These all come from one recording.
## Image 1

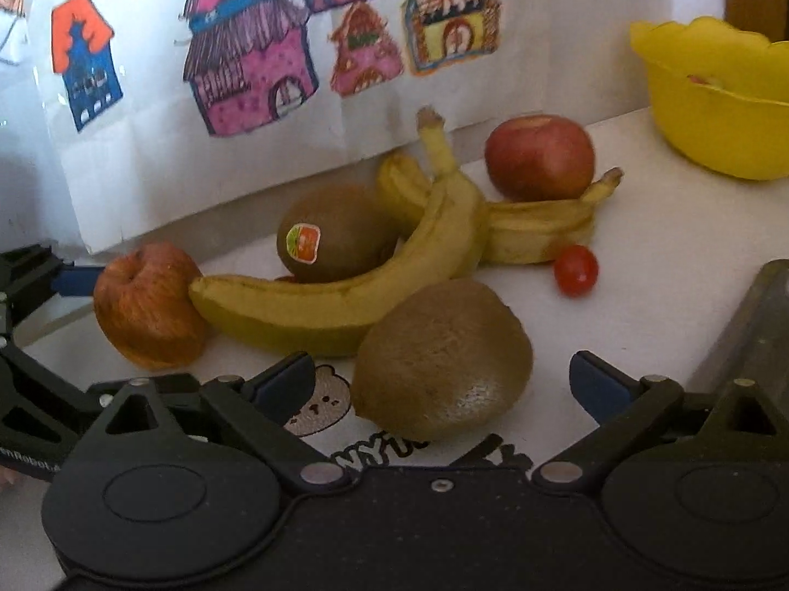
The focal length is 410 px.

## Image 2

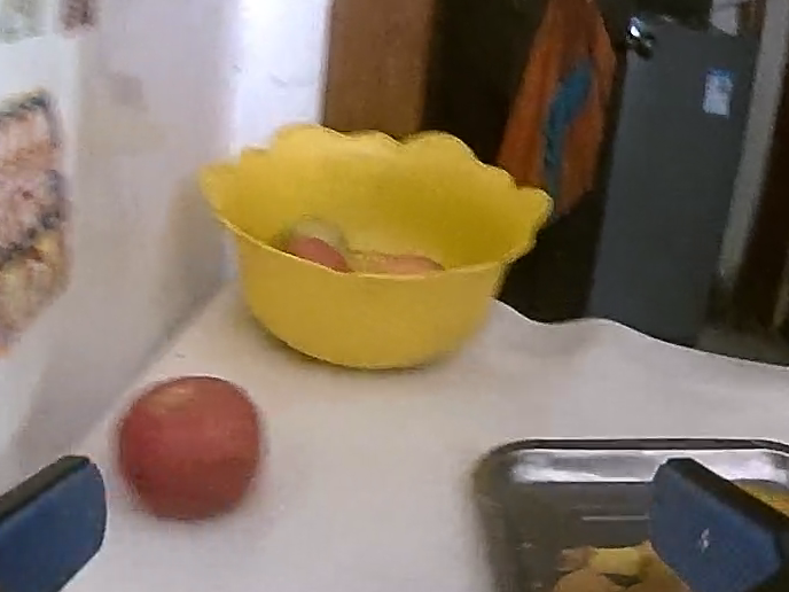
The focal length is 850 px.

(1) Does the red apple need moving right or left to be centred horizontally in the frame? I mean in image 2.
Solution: right
